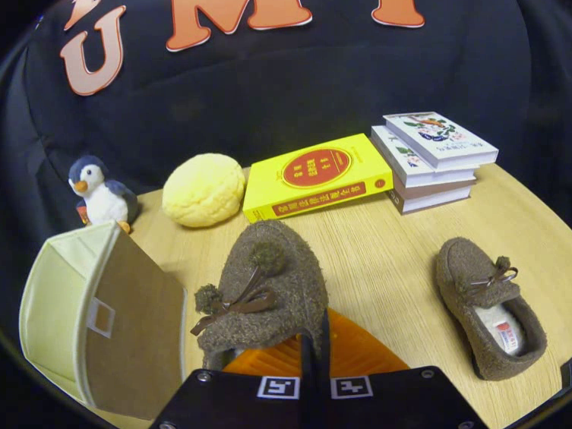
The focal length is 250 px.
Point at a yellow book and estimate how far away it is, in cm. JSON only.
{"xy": [335, 171], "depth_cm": 44.5}
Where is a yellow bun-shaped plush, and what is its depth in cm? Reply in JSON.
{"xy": [203, 189], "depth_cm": 39.1}
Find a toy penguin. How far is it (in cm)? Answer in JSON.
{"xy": [109, 200], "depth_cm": 41.5}
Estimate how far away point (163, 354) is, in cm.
20.0
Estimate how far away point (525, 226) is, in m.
0.341
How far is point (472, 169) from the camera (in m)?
0.413
